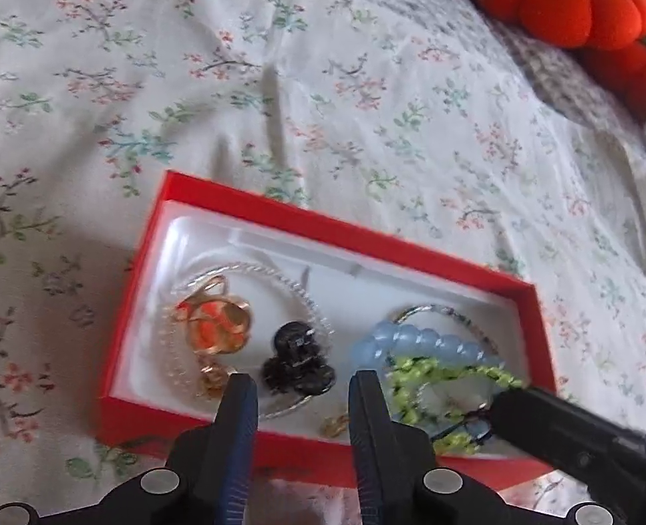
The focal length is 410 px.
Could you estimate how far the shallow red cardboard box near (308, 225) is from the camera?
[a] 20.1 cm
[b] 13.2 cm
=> a
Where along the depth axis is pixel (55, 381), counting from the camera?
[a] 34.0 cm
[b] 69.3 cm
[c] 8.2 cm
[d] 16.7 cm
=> d
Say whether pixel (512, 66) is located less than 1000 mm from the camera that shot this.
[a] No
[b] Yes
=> b
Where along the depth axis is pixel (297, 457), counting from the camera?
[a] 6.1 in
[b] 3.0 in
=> a
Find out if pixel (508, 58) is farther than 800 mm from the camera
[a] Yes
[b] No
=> b
